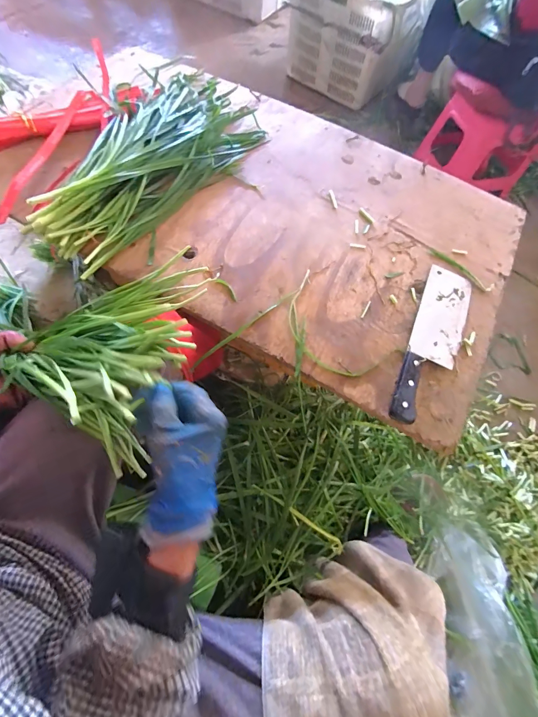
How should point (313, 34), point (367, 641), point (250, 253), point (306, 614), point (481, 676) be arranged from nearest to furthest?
point (367, 641) → point (306, 614) → point (250, 253) → point (481, 676) → point (313, 34)

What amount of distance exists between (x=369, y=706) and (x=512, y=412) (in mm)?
855

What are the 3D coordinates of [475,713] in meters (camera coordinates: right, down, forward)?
(0.343, 0.591, 0.533)

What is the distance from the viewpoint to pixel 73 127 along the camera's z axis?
56.3cm

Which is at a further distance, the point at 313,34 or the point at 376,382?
the point at 313,34

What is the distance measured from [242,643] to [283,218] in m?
0.57

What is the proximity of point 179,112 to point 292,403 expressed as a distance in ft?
1.88

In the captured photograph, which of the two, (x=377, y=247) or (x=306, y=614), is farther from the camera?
(x=377, y=247)

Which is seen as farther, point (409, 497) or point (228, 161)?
point (409, 497)

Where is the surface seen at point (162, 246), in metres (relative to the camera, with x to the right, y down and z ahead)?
(-0.160, -0.169, 0.486)

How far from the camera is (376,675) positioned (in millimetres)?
298

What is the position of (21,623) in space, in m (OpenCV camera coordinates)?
(-0.207, 0.223, 0.270)

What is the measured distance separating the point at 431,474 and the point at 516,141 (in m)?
1.10

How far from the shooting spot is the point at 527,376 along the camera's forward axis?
922 millimetres

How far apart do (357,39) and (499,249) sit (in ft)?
3.95

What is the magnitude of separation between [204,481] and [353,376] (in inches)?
9.30

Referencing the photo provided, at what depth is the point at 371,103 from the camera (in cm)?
141.3

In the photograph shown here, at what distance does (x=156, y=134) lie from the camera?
54.1 centimetres

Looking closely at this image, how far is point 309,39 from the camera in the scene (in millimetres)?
1306

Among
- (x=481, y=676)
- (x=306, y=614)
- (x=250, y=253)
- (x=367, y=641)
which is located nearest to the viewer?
(x=367, y=641)

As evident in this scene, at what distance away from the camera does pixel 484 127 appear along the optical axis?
3.376 feet

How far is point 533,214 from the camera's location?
1128mm

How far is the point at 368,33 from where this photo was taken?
116.0 cm
